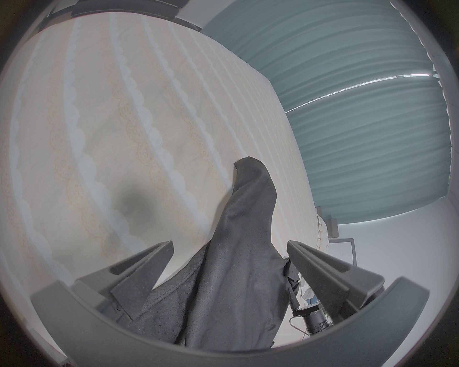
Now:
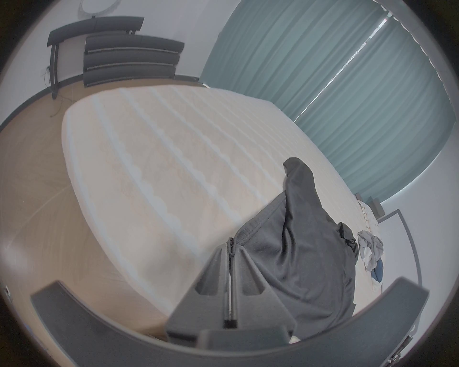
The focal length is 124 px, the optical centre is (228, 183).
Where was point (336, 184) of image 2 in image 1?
[304, 197]
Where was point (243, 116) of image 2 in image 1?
[205, 69]
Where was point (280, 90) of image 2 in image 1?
[285, 73]
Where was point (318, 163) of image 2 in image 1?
[293, 168]
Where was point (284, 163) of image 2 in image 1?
[236, 163]
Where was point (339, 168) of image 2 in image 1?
[312, 176]
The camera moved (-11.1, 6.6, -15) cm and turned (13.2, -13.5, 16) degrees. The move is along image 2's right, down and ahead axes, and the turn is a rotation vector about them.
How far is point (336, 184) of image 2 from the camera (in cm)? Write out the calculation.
Same point in image 1: (304, 197)
Lens distortion: too large to triangulate
Depth by eye ≈ 67.8 cm
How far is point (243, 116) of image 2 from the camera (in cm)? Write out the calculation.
Same point in image 1: (205, 69)
Lens distortion: too large to triangulate
Depth by eye ≈ 43.1 cm
